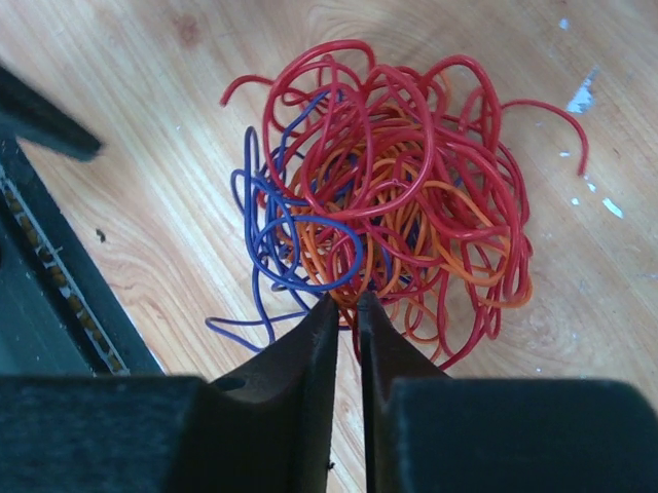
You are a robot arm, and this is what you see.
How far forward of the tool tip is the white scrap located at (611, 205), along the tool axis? 3.5cm
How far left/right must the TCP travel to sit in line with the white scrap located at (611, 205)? Right by 9.6cm
